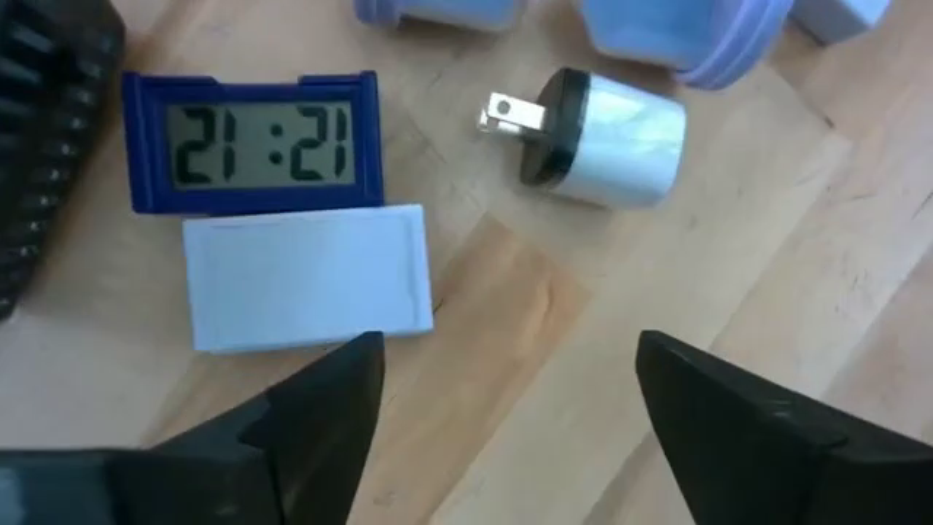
Query: The small blue digital clock: nearer than 20 cm to the end effector's fingertips? Answer in JSON.
Result: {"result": true}
Query: How far away does the short silver-and-black plug adapter sit from the point where this was shot (centimetres)? Answer in JSON.
Result: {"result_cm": 11.5}
Query: Work out how far the gripper fingertips are from the flat pale lavender rectangular block. [centimetres] Answer in JSON.
Result: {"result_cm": 5.5}
Query: The gripper needs to line up with the short silver-and-black plug adapter; what side-to-side move does that take (centimetres)? Answer in JSON. Use signs: + is left.
Result: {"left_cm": -2.1}
